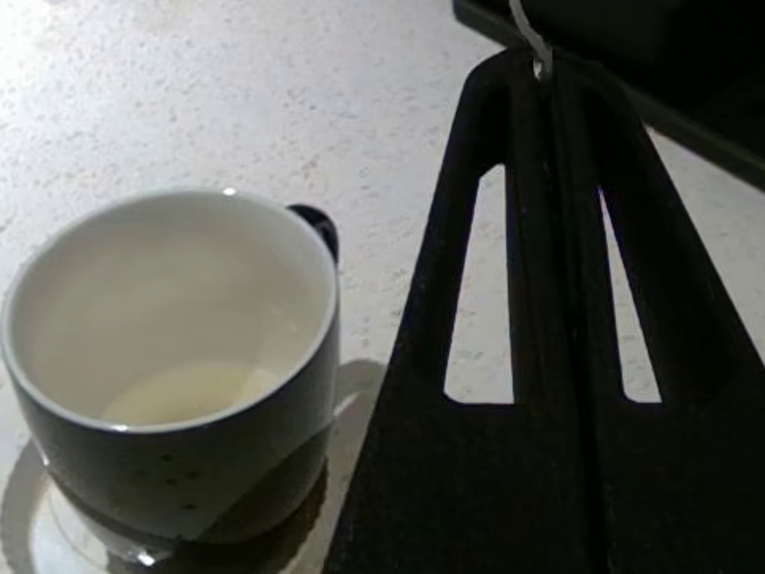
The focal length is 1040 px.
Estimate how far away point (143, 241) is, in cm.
31.4
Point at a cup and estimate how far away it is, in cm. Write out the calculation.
Location: (172, 303)
Edges: (169, 192), (169, 565)
Span in the image = 565 - 192 = 373 px
Real span: about 10.7 cm
Distance = focal length * real span / span in the image = 1040 * 10.7 / 373 = 29.8 cm
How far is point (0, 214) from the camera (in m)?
0.444
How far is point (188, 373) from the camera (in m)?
0.338
